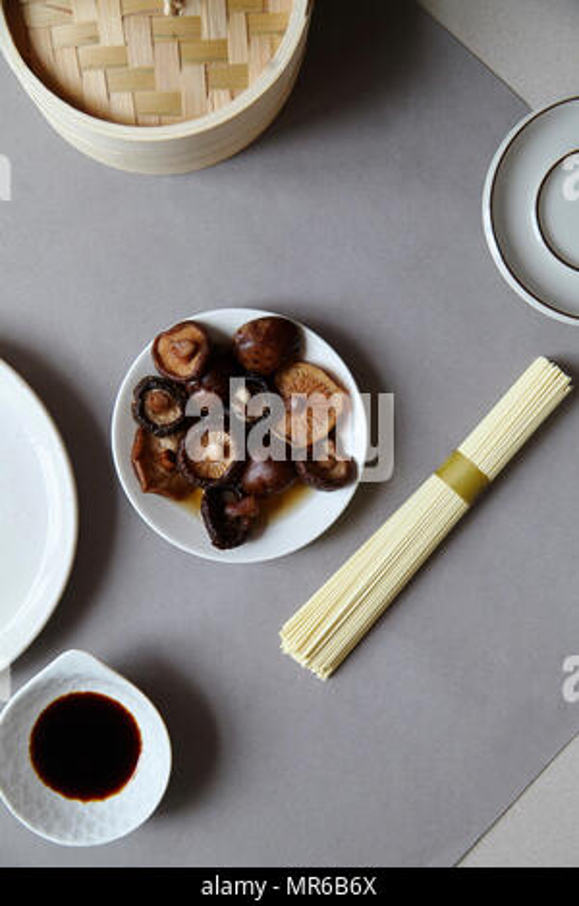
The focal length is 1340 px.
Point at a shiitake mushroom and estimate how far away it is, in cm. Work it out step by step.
Pixel: (309, 403)
Edge pixels: (305, 363), (311, 446)
Span in pixels = sqrt((311 - 305)**2 + (446 - 363)**2) = 83 px
Actual span ~ 4.3 cm
Depth = focal length * actual span / span in pixels = 1340 * 4.3 / 83 = 69.4 cm
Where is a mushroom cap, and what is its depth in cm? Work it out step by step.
Pixel: (267, 344)
Edge pixels: (236, 355), (300, 332)
Span in pixels = sqrt((300 - 236)**2 + (355 - 332)**2) = 68 px
Actual span ~ 3.5 cm
Depth = focal length * actual span / span in pixels = 1340 * 3.5 / 68 = 69.0 cm
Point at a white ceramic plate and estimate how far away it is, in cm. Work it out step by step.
Pixel: (280, 527)
Edge pixels: (122, 484), (367, 432)
Span in pixels = sqrt((367 - 122)**2 + (484 - 432)**2) = 250 px
Actual span ~ 13.0 cm
Depth = focal length * actual span / span in pixels = 1340 * 13.0 / 250 = 69.7 cm
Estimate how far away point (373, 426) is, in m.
0.71
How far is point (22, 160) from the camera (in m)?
0.71
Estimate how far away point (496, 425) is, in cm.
70.2
